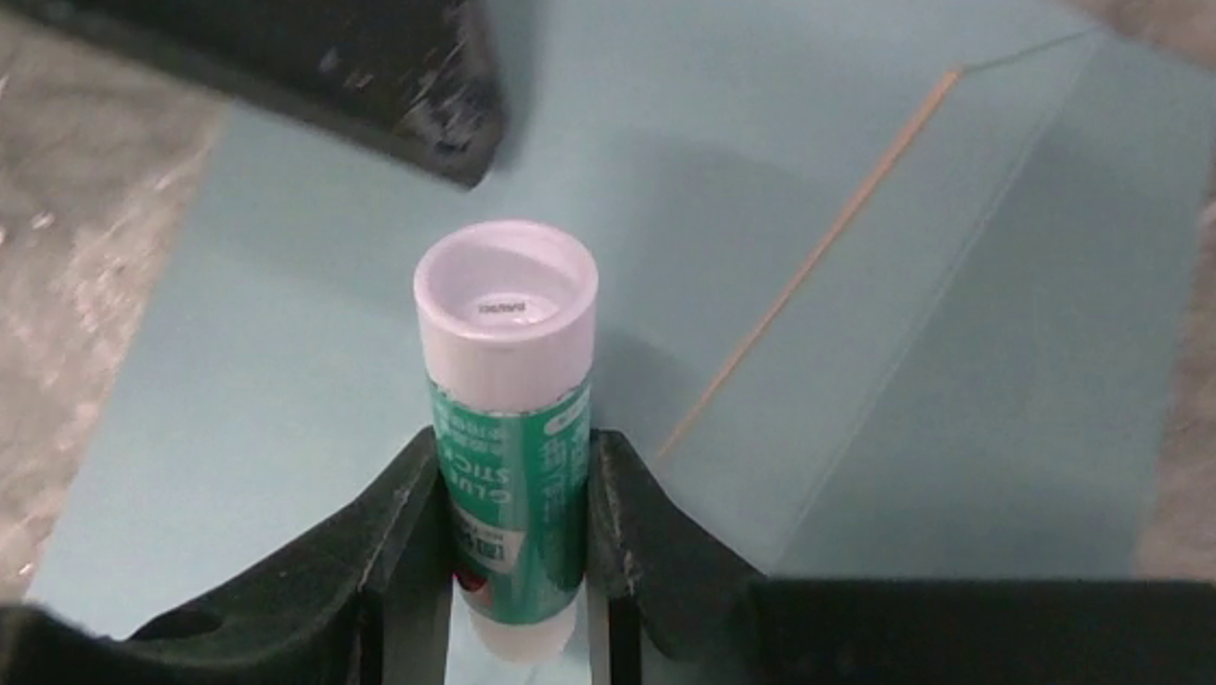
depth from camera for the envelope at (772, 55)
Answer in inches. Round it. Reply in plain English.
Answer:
Along the camera's viewing axis, the envelope at (772, 55) is 5 inches out.
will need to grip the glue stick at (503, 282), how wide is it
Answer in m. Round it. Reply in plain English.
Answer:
A grasp on the glue stick at (503, 282) requires a jaw opening of about 0.02 metres.
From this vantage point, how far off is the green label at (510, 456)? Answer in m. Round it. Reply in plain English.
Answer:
From where the picture was taken, the green label at (510, 456) is about 0.11 metres away.
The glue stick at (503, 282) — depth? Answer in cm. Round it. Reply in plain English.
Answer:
Along the camera's viewing axis, the glue stick at (503, 282) is 10 centimetres out.
